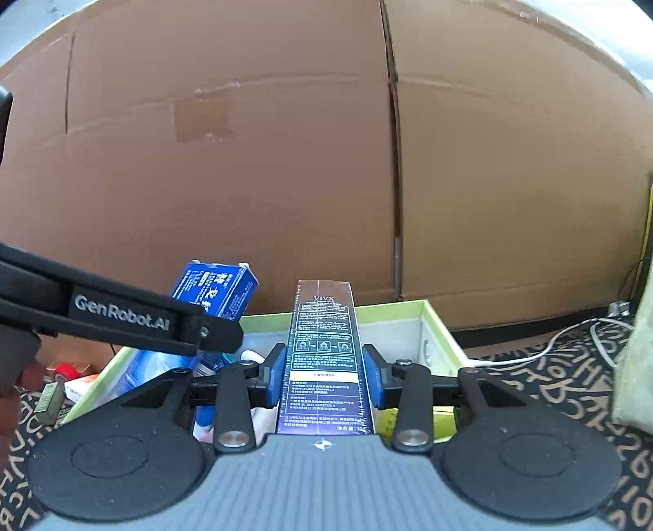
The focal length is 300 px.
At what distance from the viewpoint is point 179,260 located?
27.6 cm

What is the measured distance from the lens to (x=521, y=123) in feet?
0.850

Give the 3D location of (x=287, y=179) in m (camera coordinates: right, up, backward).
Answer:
(-0.032, 0.088, -0.264)

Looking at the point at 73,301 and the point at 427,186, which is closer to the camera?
the point at 73,301

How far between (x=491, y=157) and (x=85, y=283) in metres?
0.345

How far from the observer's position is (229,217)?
10.61 inches

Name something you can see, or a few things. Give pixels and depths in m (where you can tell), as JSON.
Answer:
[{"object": "small green block", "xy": [48, 402]}, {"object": "long dark box", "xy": [324, 355], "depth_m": 0.121}, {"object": "white-and-orange box", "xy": [79, 387], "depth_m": 0.248}, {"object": "red tape roll", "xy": [65, 372]}, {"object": "green box", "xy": [413, 310], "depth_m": 0.276}]

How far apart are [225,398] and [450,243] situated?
0.938 ft

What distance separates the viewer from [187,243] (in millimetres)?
271

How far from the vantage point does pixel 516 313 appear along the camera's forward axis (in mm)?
341

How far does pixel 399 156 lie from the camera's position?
266mm

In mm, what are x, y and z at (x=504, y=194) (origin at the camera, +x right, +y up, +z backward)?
(202, 92, -286)

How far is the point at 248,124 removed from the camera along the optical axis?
242 millimetres

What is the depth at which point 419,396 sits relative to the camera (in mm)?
74

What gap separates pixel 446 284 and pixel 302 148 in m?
0.206

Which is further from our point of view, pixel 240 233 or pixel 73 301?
pixel 240 233

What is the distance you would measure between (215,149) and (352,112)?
5.08 inches

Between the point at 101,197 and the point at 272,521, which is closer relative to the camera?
the point at 272,521
